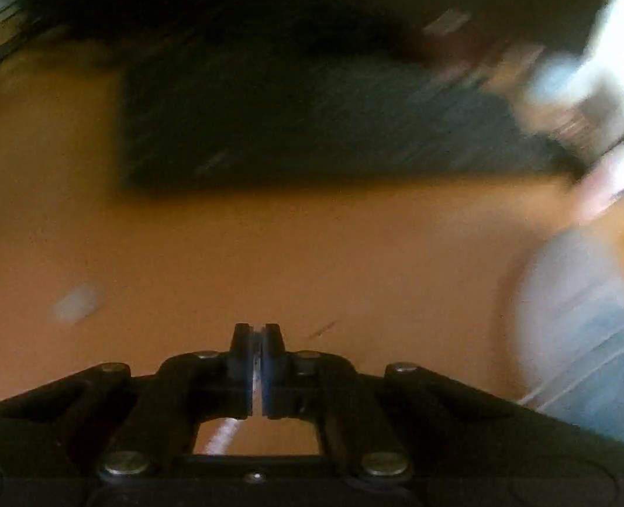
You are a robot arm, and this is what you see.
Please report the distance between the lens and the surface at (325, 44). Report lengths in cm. I'd say 38.2 cm.
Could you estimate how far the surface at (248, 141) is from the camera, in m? I'd estimate 0.292 m.
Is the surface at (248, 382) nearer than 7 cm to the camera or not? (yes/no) No
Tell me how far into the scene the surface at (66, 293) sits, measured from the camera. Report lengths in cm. It's about 21.6 cm away.
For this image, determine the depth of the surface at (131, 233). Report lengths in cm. Maybe 25.1 cm.
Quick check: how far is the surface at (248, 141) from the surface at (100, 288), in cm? About 14.0 cm.
